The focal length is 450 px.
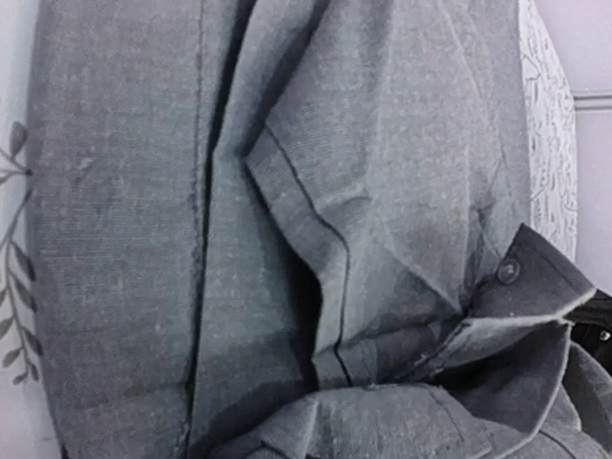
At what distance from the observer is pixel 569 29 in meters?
0.485

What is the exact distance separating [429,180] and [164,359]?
0.347 ft

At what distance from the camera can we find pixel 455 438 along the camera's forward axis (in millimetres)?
106

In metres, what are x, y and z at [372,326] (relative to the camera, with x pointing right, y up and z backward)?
(0.020, -0.029, -0.133)

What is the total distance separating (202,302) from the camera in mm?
93

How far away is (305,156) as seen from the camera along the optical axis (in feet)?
0.342

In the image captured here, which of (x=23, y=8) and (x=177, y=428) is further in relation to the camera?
(x=177, y=428)

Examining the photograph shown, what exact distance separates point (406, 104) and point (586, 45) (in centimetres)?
56.5

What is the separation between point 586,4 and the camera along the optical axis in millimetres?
419

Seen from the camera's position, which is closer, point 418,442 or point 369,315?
point 418,442

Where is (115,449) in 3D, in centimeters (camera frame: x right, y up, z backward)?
(-3.8, -4.4, -7.7)

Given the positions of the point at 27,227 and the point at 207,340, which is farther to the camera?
the point at 207,340

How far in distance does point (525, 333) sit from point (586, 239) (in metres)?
0.682

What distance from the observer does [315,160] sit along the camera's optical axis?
0.106 meters

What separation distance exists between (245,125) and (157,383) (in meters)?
0.060

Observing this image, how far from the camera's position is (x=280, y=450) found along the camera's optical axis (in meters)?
0.087

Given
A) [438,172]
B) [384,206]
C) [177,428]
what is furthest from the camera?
[438,172]

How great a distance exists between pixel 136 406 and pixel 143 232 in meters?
0.035

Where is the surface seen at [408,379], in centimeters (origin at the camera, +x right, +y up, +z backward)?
(3.4, -4.9, -14.1)

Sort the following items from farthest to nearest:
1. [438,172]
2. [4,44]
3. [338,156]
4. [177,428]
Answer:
1. [438,172]
2. [338,156]
3. [177,428]
4. [4,44]

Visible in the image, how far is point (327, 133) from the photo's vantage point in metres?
0.107

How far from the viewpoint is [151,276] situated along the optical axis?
3.29 inches
